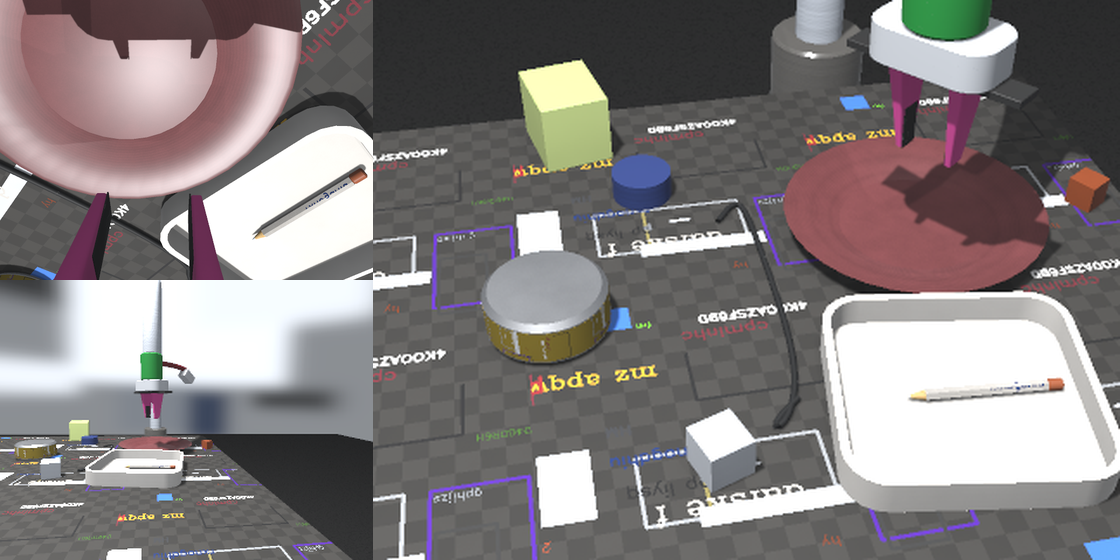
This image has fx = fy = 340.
Euclidean the pencil at pixel (312, 203)–the tray at pixel (320, 235): 0.051 m
closer: the tray at pixel (320, 235) or the plate at pixel (119, 84): the plate
distance from camera to the pencil at pixel (312, 203): 0.270 m
measured distance pixel (372, 26) to the plate at pixel (119, 84): 0.151 m
